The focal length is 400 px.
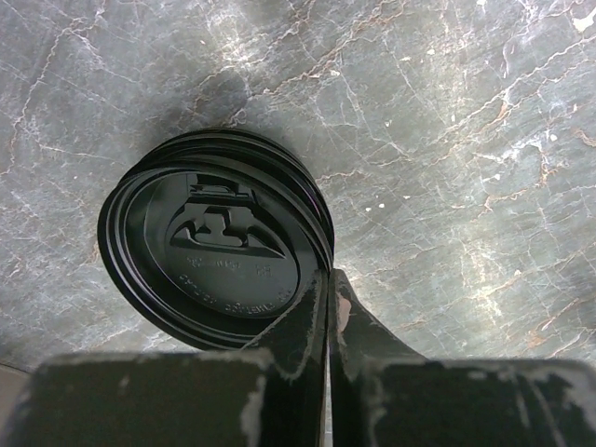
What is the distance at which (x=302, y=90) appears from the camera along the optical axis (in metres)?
0.17

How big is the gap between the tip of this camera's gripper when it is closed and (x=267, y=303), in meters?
0.04

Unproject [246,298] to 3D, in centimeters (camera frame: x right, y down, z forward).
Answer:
(-2.2, 3.3, 18.0)

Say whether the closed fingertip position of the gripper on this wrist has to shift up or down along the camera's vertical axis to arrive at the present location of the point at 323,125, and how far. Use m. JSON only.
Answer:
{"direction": "up", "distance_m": 0.064}

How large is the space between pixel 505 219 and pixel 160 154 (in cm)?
17.8

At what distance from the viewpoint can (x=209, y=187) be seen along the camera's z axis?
0.522 feet

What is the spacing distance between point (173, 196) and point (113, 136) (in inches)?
1.96

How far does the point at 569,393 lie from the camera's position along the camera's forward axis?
0.03 m

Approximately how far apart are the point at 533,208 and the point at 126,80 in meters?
0.21

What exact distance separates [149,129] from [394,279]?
0.16 metres

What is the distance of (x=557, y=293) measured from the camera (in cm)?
24.9

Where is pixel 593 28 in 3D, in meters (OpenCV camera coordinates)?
(0.124, -0.082, 0.158)

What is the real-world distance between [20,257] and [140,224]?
10.0cm

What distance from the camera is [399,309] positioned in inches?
10.03

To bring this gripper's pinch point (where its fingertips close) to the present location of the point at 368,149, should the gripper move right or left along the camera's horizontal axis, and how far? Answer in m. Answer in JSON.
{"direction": "right", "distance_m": 0.022}

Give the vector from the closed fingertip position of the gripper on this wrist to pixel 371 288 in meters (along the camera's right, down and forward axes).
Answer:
(0.034, 0.020, 0.094)

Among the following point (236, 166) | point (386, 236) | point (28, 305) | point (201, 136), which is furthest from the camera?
point (28, 305)

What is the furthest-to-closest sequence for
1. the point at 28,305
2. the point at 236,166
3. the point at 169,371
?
the point at 28,305, the point at 236,166, the point at 169,371

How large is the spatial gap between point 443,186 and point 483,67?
0.06 meters

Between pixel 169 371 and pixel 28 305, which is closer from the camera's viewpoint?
pixel 169 371

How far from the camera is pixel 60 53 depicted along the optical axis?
167mm

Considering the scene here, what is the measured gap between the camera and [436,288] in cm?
24.4

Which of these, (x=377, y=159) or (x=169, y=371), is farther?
(x=377, y=159)

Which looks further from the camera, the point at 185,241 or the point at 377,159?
the point at 377,159

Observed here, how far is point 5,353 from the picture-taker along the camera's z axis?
273 mm

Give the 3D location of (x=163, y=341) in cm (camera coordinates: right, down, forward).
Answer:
(-8.7, 7.6, 26.8)

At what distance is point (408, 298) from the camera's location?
0.25m
